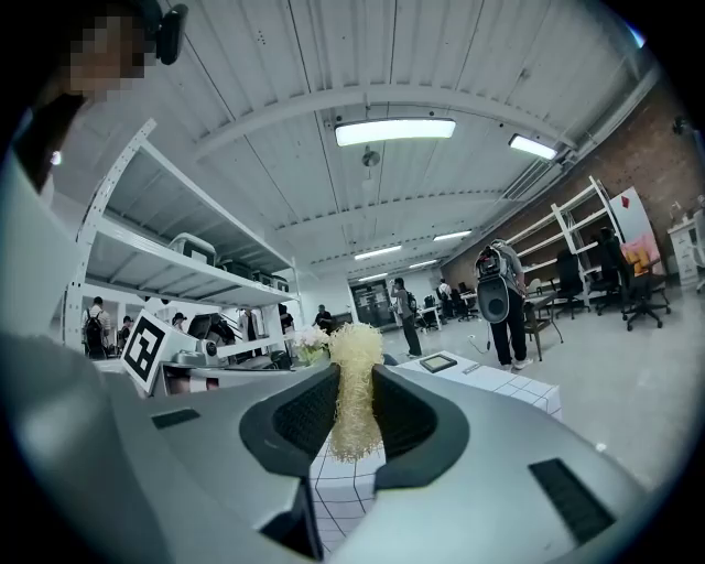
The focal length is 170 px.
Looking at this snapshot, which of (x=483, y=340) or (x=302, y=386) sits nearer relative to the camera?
(x=302, y=386)

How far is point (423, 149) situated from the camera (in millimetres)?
1819

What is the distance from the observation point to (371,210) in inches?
114.96

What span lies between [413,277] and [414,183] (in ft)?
10.30

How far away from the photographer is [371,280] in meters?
5.13

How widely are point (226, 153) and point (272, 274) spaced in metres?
1.48

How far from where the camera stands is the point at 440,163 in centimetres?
209.8

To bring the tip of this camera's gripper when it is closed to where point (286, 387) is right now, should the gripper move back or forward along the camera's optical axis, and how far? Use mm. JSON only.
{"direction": "back", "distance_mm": 39}

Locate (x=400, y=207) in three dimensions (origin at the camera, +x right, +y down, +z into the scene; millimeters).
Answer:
(846, -1451, 2937)

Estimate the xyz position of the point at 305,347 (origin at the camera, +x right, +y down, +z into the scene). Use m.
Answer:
(-0.204, 0.259, 0.639)

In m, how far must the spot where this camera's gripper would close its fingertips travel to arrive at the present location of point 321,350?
0.62

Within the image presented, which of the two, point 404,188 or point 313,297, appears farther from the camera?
point 313,297

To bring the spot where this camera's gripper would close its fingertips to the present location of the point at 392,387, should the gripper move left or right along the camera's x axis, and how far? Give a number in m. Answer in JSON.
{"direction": "right", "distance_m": 0.027}

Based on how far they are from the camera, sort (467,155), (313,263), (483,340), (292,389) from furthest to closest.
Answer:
(313,263), (483,340), (467,155), (292,389)

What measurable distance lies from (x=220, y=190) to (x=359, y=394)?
8.329 ft

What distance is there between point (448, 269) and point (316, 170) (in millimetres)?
4887

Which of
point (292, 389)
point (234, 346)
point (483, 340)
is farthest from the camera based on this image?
point (483, 340)

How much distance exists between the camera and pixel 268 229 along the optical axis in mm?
2607

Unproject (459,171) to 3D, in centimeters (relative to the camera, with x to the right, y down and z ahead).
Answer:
(179.8, -195.2, 227.6)

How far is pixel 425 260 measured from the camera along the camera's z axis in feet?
16.24

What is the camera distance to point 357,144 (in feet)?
5.42

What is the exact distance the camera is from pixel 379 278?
513.0 centimetres

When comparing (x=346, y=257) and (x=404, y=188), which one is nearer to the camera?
(x=404, y=188)

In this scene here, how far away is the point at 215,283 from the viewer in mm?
913

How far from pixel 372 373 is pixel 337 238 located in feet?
12.89

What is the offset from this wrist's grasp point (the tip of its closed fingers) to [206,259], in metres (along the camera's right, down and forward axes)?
(-0.917, -0.206, 0.716)

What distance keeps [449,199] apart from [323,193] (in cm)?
250.8
